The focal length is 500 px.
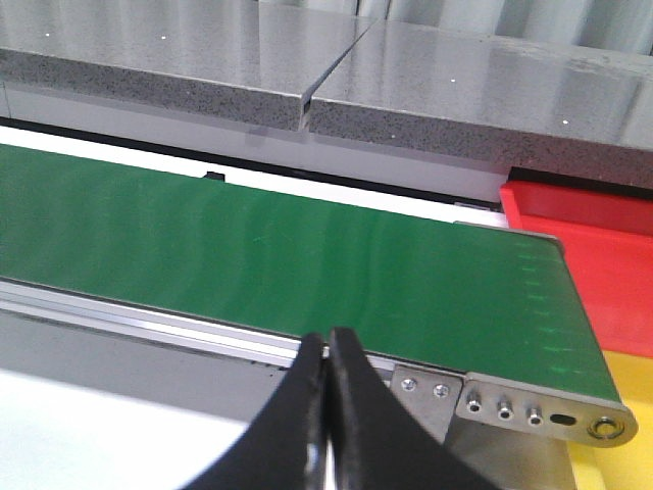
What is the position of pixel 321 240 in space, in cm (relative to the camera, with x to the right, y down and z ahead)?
(-0.1, 0.5, 33.3)

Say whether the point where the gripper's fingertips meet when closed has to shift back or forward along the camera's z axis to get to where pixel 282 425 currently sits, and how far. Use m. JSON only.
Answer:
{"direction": "back", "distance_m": 0.039}

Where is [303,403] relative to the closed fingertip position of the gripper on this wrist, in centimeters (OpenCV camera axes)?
(-0.6, -0.4, -3.3)

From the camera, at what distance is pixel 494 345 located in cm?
26.3

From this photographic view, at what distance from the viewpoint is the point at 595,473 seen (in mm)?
250

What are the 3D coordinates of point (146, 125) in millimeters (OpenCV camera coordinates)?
(-201, -123, 574)

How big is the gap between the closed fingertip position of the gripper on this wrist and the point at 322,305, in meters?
0.16

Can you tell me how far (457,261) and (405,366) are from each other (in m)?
0.10

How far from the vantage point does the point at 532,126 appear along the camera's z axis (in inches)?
19.81

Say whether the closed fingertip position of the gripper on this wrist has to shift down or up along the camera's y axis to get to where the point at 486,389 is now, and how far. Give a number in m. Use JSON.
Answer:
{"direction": "down", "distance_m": 0.043}

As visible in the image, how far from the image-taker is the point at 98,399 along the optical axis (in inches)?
11.65

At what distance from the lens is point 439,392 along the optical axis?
0.25 metres

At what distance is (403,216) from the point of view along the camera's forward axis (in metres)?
0.37

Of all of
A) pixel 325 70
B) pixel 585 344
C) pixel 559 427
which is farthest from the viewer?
pixel 325 70

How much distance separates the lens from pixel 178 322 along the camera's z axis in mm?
261

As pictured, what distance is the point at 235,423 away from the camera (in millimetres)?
292

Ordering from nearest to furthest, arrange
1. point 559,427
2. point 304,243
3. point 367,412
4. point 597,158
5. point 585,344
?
point 367,412
point 559,427
point 585,344
point 304,243
point 597,158

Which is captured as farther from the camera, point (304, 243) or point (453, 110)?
point (453, 110)

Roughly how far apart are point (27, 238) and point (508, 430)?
293 millimetres

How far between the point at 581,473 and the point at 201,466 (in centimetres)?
19.3

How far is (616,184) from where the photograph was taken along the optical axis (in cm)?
50.6

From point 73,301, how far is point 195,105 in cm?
32.2

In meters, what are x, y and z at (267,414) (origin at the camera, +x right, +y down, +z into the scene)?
(-0.009, 0.029, 0.081)

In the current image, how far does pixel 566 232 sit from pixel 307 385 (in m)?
0.50

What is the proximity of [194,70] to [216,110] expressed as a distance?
0.182ft

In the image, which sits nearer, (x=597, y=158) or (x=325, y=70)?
(x=597, y=158)

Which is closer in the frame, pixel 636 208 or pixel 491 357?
pixel 491 357
